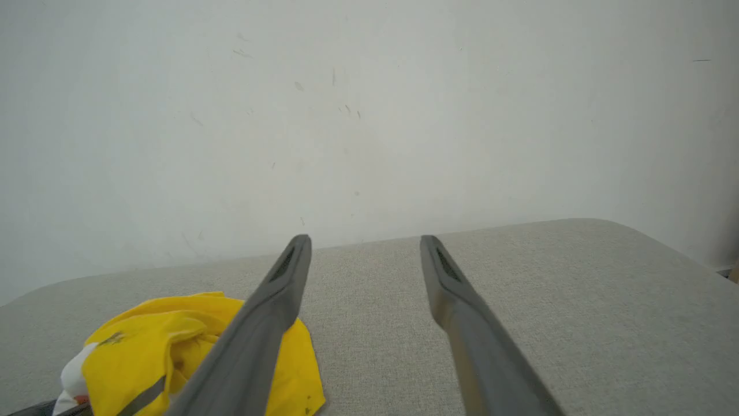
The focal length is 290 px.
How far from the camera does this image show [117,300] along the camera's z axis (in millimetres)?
391

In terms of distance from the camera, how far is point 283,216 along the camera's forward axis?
596mm

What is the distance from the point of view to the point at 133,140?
0.522 meters

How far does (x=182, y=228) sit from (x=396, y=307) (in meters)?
0.526

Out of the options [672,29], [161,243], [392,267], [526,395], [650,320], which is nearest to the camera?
[526,395]

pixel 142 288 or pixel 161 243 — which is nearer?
pixel 142 288

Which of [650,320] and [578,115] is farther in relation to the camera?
[578,115]

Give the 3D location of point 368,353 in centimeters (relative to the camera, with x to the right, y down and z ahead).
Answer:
(0.0, 13.2, 25.7)

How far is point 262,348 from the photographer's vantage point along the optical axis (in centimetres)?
6.8

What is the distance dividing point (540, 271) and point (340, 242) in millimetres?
390

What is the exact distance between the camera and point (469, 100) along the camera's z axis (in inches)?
19.74

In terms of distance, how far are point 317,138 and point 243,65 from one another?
0.168 metres

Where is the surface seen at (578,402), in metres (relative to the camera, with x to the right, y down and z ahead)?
(0.150, 0.139, 0.196)

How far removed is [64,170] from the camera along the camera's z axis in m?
0.545

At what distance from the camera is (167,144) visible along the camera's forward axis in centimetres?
52.6

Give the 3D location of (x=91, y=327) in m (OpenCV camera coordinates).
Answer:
(-0.340, 0.148, 0.335)

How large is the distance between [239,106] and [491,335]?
1.781ft

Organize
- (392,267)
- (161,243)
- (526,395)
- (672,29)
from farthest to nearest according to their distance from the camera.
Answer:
1. (161,243)
2. (672,29)
3. (392,267)
4. (526,395)

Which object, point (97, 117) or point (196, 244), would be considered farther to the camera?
point (196, 244)

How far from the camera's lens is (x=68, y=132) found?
51.2 centimetres

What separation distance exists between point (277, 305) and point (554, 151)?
622mm

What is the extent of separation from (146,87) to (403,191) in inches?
19.63

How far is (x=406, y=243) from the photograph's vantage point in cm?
45.3
